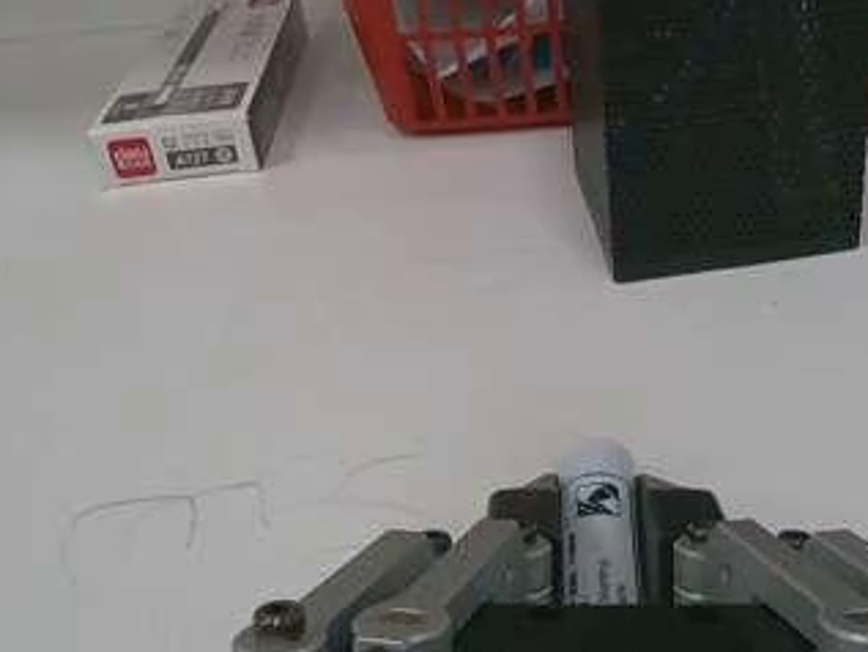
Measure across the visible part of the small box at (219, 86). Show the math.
Physical size ≈ 7.0 cm
Endpoints: (109, 99), (289, 78)
Size in pixels = √((289 - 109)² + (99 - 78)²) = 181 px
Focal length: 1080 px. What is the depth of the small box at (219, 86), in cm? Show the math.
Depth = focal length · physical size / size in pixels = 1080 · 7.0 / 181 = 41.8 cm
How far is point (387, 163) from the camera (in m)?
0.386
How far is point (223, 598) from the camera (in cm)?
21.9
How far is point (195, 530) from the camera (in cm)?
23.7
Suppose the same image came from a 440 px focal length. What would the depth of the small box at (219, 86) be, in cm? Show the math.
Depth = focal length · physical size / size in pixels = 440 · 7.0 / 181 = 17.0 cm
